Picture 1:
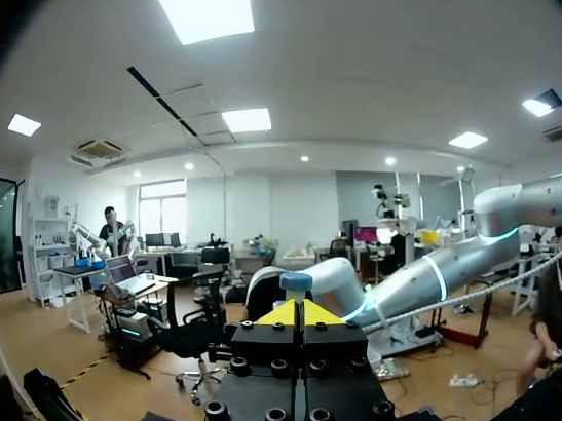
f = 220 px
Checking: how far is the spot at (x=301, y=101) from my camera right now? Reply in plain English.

233 centimeters, roughly.

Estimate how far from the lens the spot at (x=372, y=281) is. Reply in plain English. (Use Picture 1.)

I'd estimate 411 centimeters.

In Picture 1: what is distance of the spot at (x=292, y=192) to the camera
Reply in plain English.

About 501 centimeters from the camera.

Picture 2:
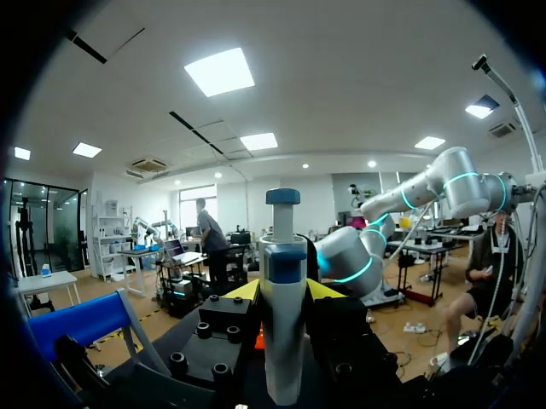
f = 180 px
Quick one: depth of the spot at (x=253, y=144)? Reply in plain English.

Its depth is about 315 centimeters.

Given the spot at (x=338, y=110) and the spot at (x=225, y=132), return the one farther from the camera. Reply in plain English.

The spot at (x=225, y=132) is deeper.

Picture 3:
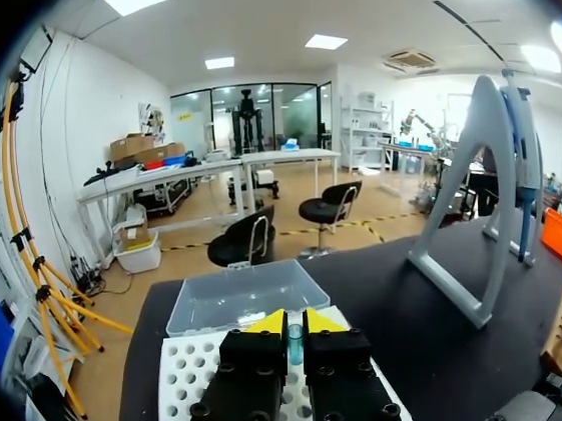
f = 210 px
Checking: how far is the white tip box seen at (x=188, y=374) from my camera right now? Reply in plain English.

About 9 centimeters.

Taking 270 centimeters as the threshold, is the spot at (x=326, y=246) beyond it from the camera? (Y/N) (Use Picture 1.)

Y

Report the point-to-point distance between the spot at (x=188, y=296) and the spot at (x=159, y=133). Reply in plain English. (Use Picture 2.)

About 253 centimeters, straight-line.

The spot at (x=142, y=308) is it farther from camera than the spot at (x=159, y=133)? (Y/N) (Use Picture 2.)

N

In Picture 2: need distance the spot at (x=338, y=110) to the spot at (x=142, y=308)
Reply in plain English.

Around 400 centimeters.

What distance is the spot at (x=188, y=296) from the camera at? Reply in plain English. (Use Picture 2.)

219 centimeters or so.

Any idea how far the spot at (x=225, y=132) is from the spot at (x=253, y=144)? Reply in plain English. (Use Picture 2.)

Roughly 65 centimeters.

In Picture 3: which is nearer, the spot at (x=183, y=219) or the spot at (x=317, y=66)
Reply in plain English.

The spot at (x=183, y=219), it seems.

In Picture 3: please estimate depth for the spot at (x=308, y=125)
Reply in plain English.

About 563 centimeters from the camera.

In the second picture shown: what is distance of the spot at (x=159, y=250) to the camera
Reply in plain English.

Depth: 246 centimeters.

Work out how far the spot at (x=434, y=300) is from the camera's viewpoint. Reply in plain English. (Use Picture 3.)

Around 20 centimeters.

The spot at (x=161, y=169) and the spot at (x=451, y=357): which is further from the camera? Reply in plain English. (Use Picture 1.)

That's the spot at (x=161, y=169).

